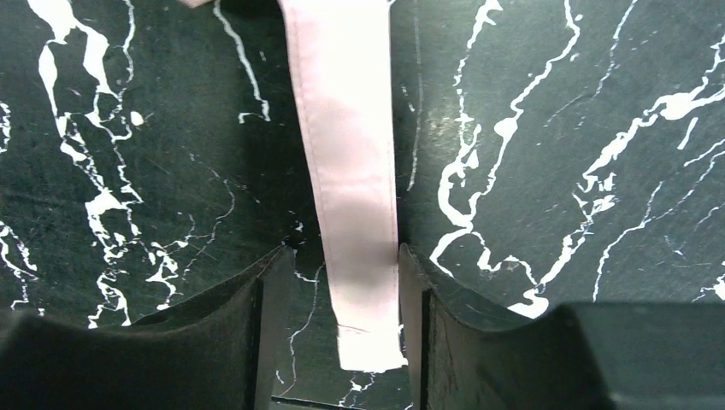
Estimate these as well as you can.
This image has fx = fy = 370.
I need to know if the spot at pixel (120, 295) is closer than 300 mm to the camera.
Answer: yes
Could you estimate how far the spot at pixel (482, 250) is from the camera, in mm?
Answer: 153 mm
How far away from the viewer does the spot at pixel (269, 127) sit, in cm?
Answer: 12.4 cm
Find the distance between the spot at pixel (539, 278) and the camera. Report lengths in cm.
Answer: 16.1 cm
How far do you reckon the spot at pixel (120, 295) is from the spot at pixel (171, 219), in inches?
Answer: 2.1 in
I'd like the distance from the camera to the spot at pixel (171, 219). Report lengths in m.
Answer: 0.142 m
